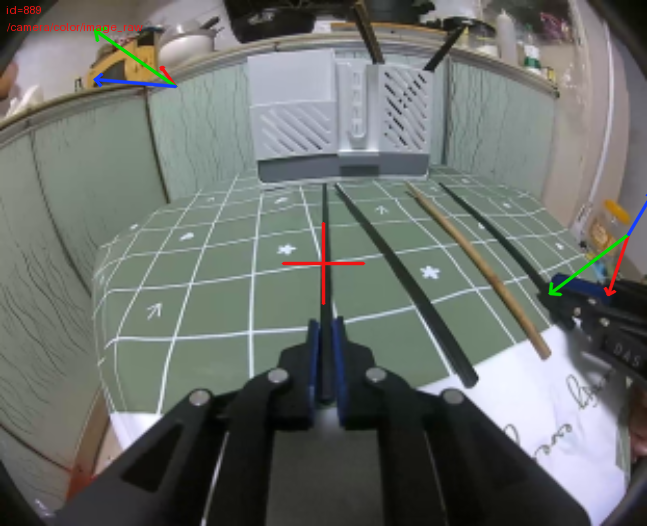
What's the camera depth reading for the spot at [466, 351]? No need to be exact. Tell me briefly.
About 11 cm from the camera.
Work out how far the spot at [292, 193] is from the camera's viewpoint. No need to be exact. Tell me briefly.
That's 28 cm.
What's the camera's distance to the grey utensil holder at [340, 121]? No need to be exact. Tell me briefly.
Its depth is about 27 cm.
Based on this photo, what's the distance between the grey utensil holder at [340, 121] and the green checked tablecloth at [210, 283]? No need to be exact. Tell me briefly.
24 cm or so.
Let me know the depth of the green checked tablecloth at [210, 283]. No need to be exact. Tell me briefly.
The green checked tablecloth at [210, 283] sits about 16 cm away.
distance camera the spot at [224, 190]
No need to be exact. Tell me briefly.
Close to 32 cm.
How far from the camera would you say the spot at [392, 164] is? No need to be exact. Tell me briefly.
Around 31 cm.
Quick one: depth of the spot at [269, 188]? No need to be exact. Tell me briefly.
That's 30 cm.
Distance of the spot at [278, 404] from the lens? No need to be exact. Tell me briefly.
6 cm or so.
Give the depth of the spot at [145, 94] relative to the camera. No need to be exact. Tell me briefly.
Looks like 49 cm.
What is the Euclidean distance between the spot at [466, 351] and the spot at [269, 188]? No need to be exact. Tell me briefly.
roughly 28 cm
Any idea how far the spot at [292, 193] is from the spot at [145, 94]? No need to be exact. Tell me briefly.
It comes to 74 cm.
